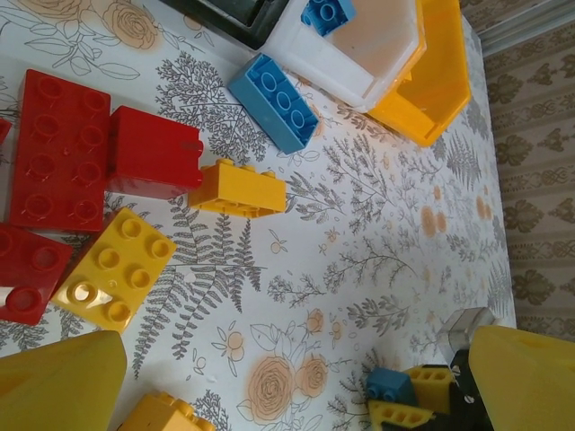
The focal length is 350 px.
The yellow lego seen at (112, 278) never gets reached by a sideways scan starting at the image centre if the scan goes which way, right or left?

Right

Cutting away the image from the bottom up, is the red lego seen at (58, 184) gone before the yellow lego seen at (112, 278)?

No

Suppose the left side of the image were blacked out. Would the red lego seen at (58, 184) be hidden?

Yes

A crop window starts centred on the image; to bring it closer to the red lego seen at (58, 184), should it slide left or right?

Left

